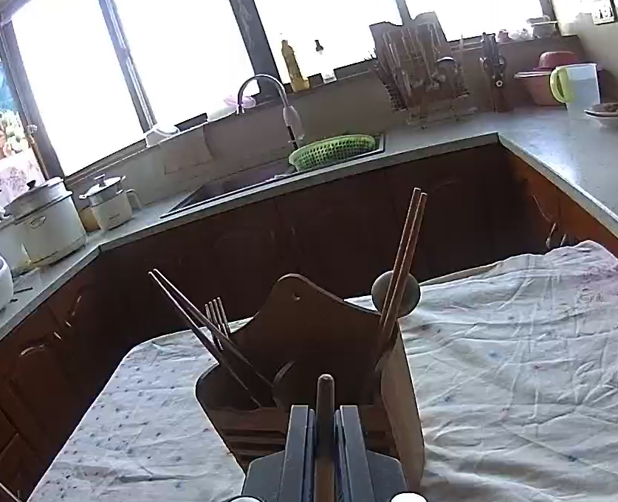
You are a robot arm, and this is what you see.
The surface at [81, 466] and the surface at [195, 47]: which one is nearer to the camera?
surface at [81, 466]

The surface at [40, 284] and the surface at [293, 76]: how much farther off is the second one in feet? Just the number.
1.6

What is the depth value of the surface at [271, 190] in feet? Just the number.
4.4

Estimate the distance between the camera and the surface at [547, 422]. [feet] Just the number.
1.0

